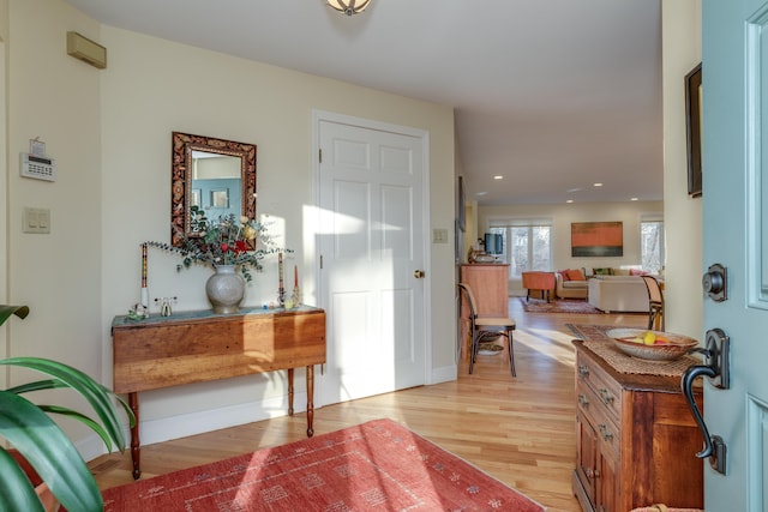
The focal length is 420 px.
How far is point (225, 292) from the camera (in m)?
2.457
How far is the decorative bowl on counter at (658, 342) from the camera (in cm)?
136.4
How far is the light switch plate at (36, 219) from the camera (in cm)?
197.8
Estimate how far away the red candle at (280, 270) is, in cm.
278.9
